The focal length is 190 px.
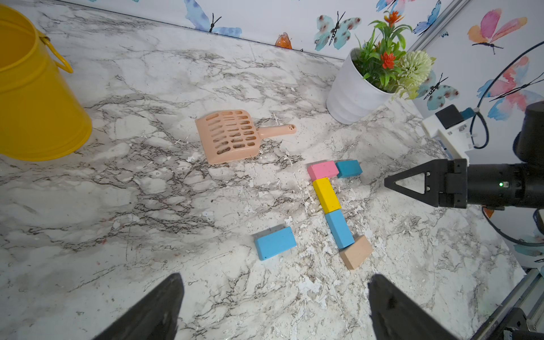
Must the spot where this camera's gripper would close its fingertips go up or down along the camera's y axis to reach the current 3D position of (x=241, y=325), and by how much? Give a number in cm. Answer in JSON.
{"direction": "down", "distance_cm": 12.6}

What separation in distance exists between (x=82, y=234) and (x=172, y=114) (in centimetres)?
19.6

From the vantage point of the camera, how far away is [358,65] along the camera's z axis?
0.421m

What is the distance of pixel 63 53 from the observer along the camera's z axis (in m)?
0.300

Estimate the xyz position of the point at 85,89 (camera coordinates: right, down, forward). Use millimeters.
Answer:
(-286, -119, 288)

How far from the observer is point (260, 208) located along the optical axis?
308 mm

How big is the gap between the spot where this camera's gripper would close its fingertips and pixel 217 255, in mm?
188

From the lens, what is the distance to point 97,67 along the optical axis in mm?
310

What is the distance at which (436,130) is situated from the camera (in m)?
0.287

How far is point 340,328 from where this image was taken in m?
0.275

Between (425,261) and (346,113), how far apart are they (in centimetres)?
33.5

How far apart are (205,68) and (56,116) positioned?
25.1cm

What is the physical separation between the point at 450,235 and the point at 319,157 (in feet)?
1.208

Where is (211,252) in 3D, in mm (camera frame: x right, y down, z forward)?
(-85, 100, 257)

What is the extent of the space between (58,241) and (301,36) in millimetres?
660

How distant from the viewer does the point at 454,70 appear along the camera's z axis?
0.651 metres

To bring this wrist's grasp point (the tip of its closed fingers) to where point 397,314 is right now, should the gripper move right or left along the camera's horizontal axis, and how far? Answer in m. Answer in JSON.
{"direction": "right", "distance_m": 0.047}

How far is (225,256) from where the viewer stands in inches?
10.28

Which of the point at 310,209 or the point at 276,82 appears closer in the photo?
the point at 310,209

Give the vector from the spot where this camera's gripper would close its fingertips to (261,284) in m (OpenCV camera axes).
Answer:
(-0.019, 0.092, 0.168)

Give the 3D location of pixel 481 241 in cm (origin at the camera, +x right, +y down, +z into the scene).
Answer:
(53.0, 16.3, 48.6)

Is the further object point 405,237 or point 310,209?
point 405,237

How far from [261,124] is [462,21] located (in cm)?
76.7

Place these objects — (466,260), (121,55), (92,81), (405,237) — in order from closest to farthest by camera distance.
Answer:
(92,81) < (121,55) < (405,237) < (466,260)

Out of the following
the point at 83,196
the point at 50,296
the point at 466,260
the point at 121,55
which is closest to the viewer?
the point at 50,296

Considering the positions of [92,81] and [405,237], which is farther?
[405,237]

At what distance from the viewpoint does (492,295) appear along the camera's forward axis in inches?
16.42
